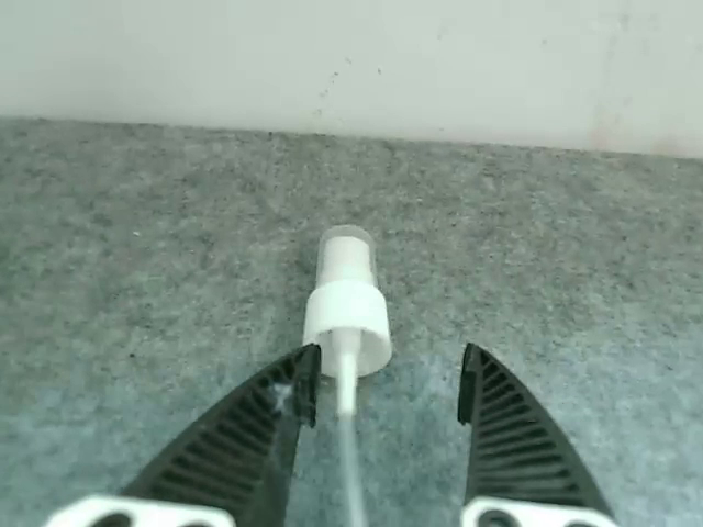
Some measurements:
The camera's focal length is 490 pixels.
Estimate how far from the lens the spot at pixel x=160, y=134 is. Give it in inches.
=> The distance between the lens and the spot at pixel x=160, y=134 is 7.9 inches.
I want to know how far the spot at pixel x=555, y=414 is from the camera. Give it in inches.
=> The camera sees the spot at pixel x=555, y=414 at a depth of 5.4 inches.
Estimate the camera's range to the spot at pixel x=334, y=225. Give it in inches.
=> The image puts the spot at pixel x=334, y=225 at a depth of 6.9 inches.
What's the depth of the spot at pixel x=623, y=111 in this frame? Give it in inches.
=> The distance from the camera to the spot at pixel x=623, y=111 is 9.2 inches.
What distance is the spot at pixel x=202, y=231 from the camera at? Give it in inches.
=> Measured from the camera, the spot at pixel x=202, y=231 is 6.6 inches away.
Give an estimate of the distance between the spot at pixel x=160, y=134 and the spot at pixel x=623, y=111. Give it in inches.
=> Going straight from the spot at pixel x=160, y=134 to the spot at pixel x=623, y=111 covers 8.1 inches.
